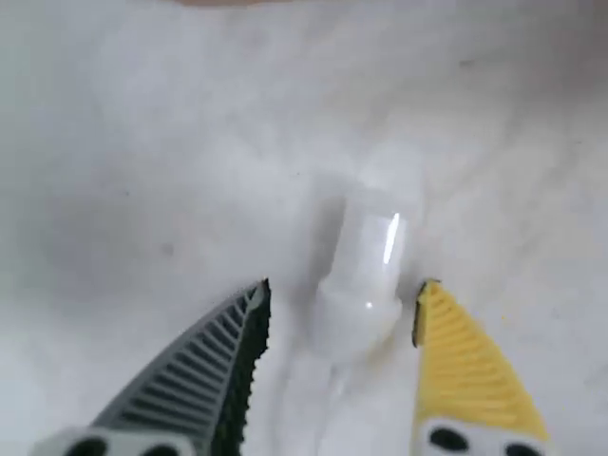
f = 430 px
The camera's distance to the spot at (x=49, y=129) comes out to 11.4 centimeters.
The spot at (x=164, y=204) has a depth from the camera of 12.0 centimeters.
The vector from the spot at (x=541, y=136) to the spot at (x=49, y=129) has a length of 13.1 centimeters.
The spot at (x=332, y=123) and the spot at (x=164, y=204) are 5.2 centimeters apart.
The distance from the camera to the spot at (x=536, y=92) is 11.2 centimeters.
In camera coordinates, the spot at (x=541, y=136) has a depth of 11.6 centimeters.
